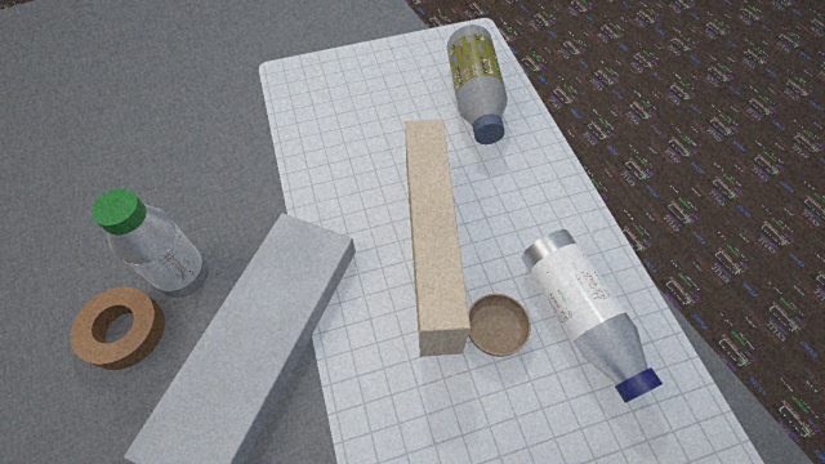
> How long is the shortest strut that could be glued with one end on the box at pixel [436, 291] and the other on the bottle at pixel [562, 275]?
5.7 centimetres
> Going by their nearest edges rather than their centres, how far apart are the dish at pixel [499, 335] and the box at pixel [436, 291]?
0.4 centimetres
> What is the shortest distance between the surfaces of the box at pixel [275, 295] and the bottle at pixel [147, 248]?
4.0 centimetres
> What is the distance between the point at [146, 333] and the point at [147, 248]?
7.6 centimetres
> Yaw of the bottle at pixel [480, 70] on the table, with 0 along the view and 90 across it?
5 deg
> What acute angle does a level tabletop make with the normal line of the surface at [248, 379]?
90 deg
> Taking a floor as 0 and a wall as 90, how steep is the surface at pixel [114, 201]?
0 deg
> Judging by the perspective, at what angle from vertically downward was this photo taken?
30 deg
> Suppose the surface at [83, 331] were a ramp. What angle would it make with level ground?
0 deg
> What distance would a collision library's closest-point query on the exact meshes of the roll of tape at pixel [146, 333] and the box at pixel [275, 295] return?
4.3 centimetres
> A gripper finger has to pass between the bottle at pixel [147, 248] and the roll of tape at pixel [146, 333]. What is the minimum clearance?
0.9 centimetres
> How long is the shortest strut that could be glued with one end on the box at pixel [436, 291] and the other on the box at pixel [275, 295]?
5.1 centimetres
